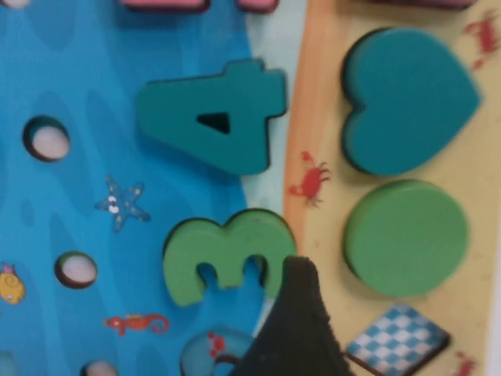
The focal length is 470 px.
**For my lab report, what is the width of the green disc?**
The green disc has a width of 1.4 inches.

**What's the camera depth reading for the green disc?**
The green disc is at a depth of 5.5 inches.

